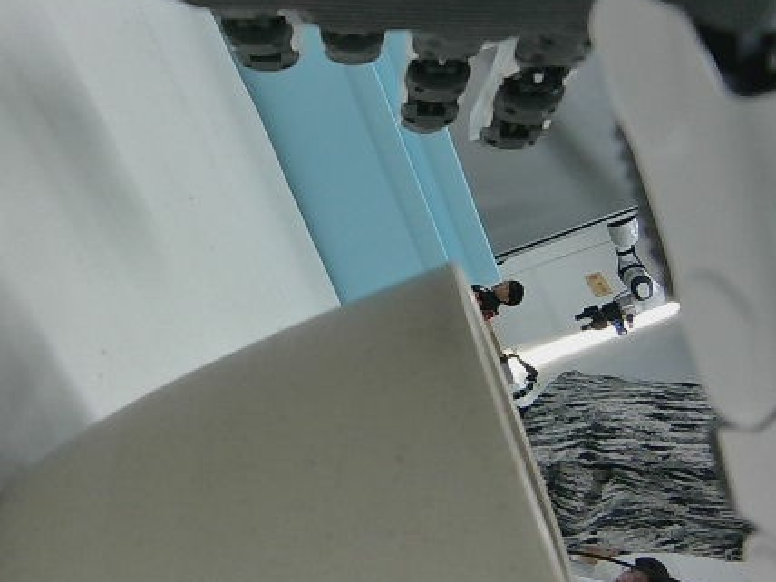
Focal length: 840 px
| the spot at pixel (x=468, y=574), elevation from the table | 9.5 cm |
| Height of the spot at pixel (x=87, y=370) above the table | 0.0 cm |
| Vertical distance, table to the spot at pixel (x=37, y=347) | 0.0 cm |
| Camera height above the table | 11.5 cm |
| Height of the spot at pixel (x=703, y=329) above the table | 14.3 cm |
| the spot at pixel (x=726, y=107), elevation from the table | 14.5 cm |
